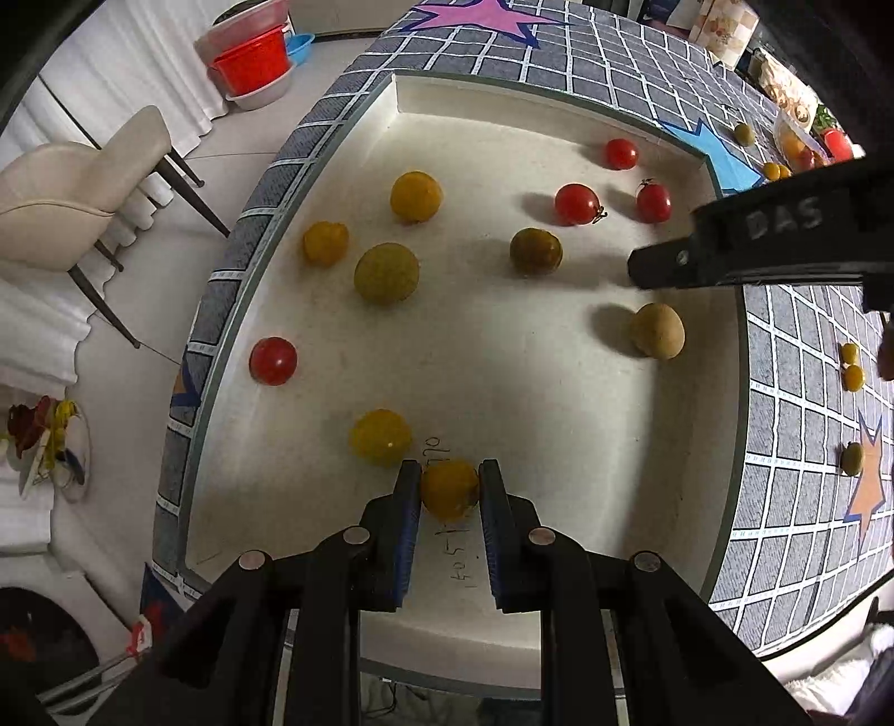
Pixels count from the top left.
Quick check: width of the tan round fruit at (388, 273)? Approximately 0.026 metres.
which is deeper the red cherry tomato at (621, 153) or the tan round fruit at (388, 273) The red cherry tomato lies farther out.
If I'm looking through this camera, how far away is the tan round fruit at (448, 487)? The depth is 0.110 metres.
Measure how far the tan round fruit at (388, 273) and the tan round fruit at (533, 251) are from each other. roughly 0.059 metres
